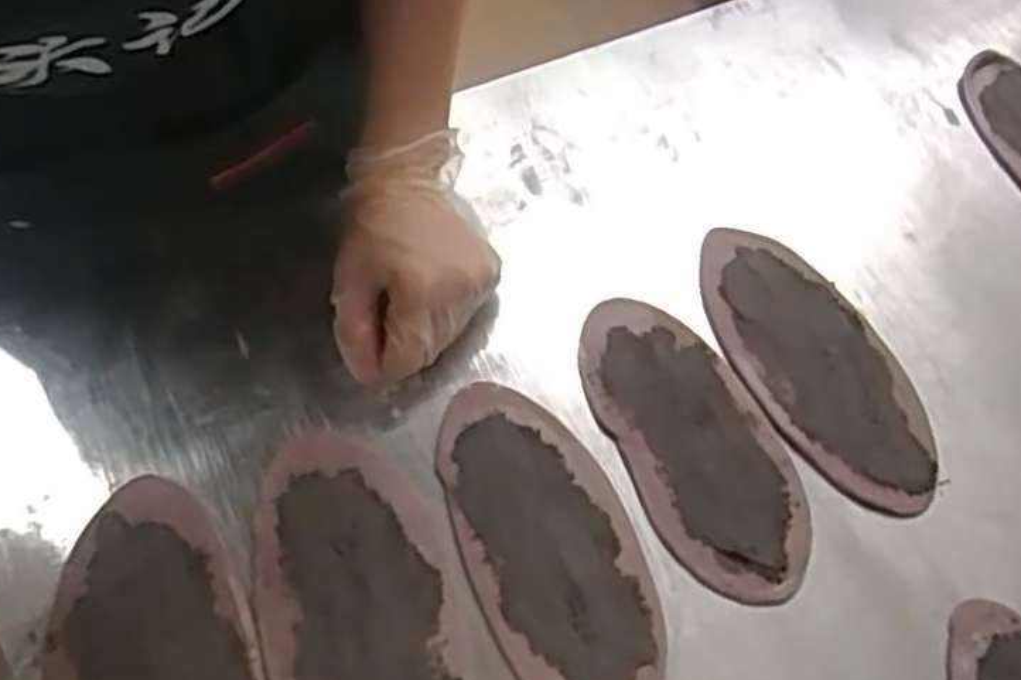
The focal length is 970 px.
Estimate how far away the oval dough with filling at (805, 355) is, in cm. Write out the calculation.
Endpoints: (711, 230), (923, 513)
Actual size ~ 20.4 cm
Apparent size = sqrt((923 - 711)**2 + (513 - 230)**2) = 354 px
Depth = focal length * actual size / apparent size = 970 * 20.4 / 354 = 55.9 cm
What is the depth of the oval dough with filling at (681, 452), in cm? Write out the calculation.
Endpoints: (613, 298), (778, 605)
Actual size ~ 19.0 cm
Apparent size = sqrt((778 - 613)**2 + (605 - 298)**2) = 349 px
Depth = focal length * actual size / apparent size = 970 * 19.0 / 349 = 52.8 cm
